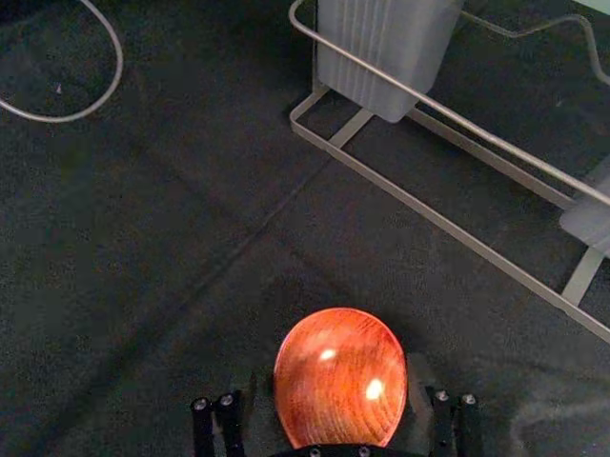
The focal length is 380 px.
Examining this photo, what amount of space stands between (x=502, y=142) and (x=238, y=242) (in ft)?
0.483

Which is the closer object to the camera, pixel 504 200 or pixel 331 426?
pixel 331 426

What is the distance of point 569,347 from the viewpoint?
19.6 centimetres

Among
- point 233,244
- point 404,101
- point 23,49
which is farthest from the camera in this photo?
point 23,49

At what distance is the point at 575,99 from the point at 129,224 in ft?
1.068

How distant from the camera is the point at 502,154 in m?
0.252

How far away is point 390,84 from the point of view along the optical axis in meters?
0.185

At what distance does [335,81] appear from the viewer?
0.212 meters

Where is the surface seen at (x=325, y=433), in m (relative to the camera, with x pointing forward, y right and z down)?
(0.169, 0.010, 0.093)

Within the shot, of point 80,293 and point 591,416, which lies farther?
point 80,293

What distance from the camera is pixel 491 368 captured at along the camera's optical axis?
0.632 feet

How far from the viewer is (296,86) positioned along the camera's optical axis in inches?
11.01

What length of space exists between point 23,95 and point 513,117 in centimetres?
36.1

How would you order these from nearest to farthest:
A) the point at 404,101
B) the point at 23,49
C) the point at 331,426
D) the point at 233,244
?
the point at 331,426 < the point at 404,101 < the point at 233,244 < the point at 23,49

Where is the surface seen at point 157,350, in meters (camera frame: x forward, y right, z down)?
(0.199, -0.078, 0.065)

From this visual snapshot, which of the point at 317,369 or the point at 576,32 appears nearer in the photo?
the point at 317,369

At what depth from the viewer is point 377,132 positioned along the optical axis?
0.850ft

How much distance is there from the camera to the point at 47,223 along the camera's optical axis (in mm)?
233

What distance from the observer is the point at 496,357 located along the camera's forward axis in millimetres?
195

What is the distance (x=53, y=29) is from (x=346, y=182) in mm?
281

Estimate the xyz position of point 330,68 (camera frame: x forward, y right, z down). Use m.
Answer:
(0.206, 0.014, -0.089)

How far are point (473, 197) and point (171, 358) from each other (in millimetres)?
202

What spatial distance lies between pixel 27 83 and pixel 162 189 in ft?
0.503
